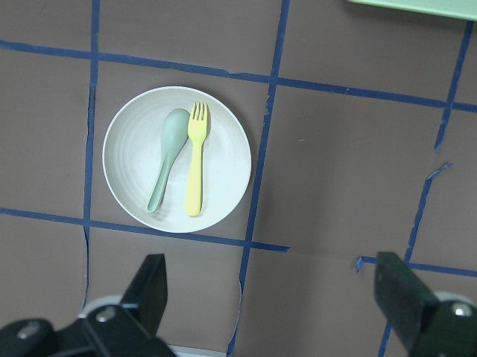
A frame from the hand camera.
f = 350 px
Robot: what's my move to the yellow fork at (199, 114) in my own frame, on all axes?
Left 0.078m, up 0.057m, forward 0.318m.

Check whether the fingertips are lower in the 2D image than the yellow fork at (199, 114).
Yes.

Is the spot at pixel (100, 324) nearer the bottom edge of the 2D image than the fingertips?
Yes.

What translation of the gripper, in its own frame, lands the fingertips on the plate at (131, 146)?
Left 0.175m, up 0.013m, forward 0.328m.

